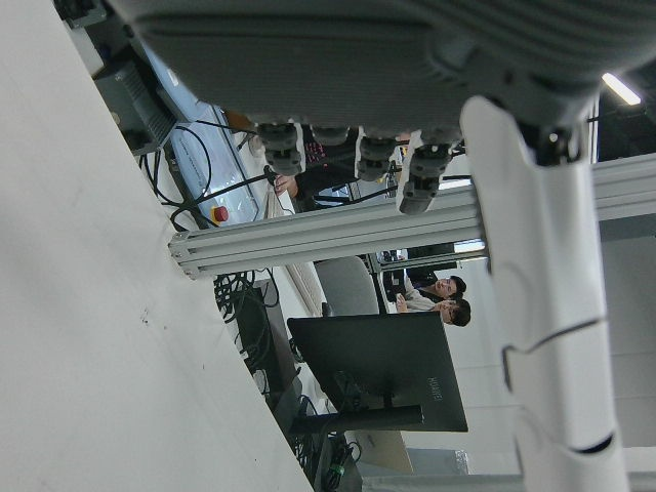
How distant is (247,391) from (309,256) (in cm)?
33.0

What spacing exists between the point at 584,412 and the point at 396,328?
0.871 m

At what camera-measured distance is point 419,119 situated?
0.088 meters

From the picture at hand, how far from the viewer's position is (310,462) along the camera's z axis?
1.167 m

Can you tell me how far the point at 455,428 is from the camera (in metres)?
1.193

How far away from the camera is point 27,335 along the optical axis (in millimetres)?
425

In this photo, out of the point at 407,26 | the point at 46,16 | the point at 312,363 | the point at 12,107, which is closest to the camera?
the point at 407,26

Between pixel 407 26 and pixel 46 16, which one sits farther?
pixel 46 16

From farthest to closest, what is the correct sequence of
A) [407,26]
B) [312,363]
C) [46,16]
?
[312,363] > [46,16] > [407,26]

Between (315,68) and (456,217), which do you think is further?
(456,217)

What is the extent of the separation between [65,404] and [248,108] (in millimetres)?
473

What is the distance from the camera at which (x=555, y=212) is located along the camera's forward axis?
7.5 centimetres

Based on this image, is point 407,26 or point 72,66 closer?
point 407,26

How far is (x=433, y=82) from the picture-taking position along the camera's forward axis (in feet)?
0.257

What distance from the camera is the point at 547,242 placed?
0.254ft

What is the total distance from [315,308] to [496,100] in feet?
4.588

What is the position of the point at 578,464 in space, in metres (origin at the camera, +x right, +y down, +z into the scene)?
(0.047, 0.042, 0.090)

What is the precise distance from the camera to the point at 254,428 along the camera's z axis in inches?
32.31

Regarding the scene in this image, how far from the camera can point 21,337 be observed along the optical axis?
1.376 feet

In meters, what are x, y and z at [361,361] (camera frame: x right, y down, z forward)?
(0.070, 0.258, 1.043)

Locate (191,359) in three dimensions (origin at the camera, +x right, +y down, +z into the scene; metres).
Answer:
(-0.195, 0.162, 0.666)

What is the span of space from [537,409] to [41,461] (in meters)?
0.473

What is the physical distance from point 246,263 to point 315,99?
1.877 ft
